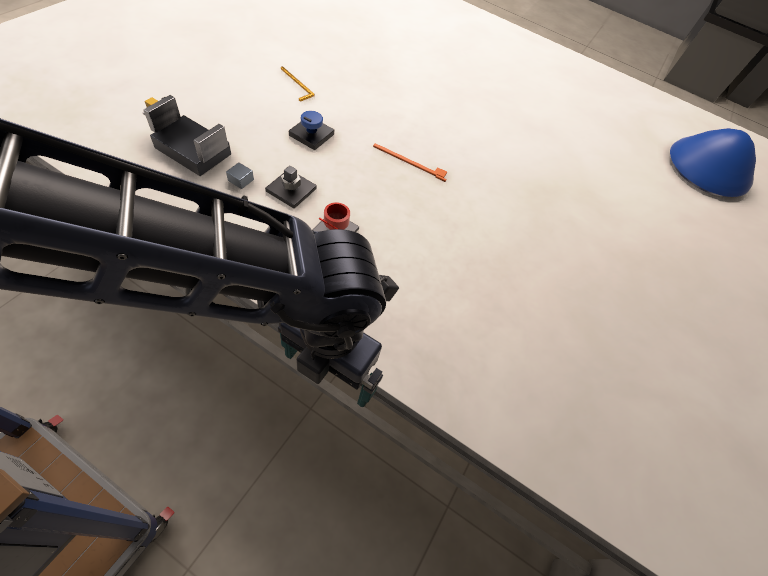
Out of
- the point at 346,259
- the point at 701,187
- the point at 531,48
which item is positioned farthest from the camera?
the point at 531,48

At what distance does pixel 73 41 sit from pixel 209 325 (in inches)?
41.60

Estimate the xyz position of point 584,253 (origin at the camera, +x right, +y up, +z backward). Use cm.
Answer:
(57.0, 9.8, -121.4)

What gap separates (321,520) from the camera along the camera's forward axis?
141.6cm

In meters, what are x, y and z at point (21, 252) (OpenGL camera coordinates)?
(-0.203, 0.020, -0.239)

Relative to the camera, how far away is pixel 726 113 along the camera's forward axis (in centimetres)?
320.8

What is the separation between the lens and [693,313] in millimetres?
1153

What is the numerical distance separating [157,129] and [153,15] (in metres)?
0.697

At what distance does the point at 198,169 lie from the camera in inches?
44.86

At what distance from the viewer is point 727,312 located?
3.847 feet

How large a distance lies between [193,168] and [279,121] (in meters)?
0.325

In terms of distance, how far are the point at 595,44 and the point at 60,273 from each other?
4.021 metres

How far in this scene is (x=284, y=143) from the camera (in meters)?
1.277

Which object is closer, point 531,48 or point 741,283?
point 741,283

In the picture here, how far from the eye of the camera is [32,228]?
21.7 centimetres

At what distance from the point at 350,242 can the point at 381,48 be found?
153.1 cm

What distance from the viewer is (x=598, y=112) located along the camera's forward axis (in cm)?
161.2

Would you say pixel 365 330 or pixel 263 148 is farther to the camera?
pixel 263 148

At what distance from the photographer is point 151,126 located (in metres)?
1.147

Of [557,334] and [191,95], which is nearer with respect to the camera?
[557,334]

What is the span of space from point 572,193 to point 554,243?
0.238 m

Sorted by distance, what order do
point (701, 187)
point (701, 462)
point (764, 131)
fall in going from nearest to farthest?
1. point (701, 462)
2. point (701, 187)
3. point (764, 131)

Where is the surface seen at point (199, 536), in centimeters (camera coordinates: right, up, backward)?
(-58.1, -78.3, -134.5)
